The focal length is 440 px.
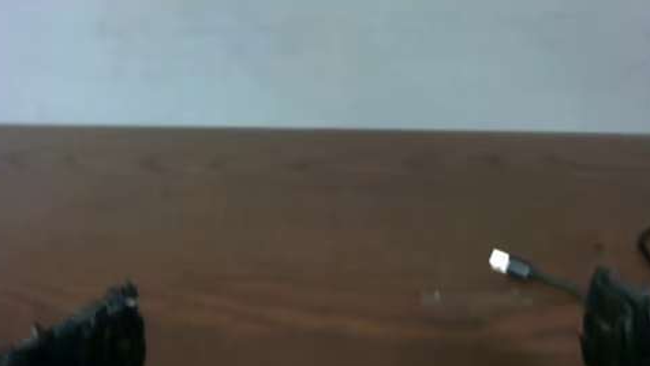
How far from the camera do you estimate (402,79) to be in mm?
568

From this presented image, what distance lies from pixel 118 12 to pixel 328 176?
35.6cm

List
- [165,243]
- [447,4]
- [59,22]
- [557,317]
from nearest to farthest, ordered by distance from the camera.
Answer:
[557,317] → [165,243] → [447,4] → [59,22]

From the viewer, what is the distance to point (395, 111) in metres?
0.59

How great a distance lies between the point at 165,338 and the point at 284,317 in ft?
0.28

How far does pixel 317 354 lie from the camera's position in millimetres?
307

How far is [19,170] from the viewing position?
23.03 inches

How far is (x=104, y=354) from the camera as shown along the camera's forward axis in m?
0.09

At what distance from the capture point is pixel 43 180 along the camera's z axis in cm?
55.5

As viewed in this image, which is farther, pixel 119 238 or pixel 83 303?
pixel 119 238

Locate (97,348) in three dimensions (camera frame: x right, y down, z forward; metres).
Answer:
(-0.041, 0.030, 0.084)

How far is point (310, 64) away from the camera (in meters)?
0.58

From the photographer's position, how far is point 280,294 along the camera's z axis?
0.36 metres

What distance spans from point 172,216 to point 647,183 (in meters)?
0.50

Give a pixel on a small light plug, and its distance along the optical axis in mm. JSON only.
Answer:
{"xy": [503, 260], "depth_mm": 356}

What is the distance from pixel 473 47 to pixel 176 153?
402 mm

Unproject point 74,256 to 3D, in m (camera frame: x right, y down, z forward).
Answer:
(-0.229, 0.067, 0.423)
